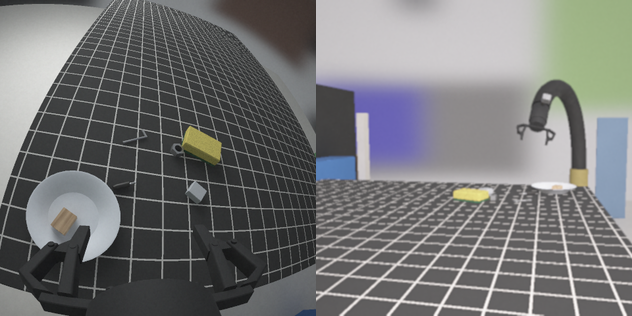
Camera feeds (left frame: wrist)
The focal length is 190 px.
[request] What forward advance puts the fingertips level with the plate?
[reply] 15.9 centimetres
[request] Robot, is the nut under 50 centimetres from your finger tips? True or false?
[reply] true
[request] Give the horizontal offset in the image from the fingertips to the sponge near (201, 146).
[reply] 14.7 centimetres right
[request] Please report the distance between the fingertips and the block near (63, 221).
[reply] 17.3 centimetres
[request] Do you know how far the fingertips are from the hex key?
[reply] 27.8 centimetres
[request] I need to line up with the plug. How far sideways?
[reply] 2.3 centimetres left
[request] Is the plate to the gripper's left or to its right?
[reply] left
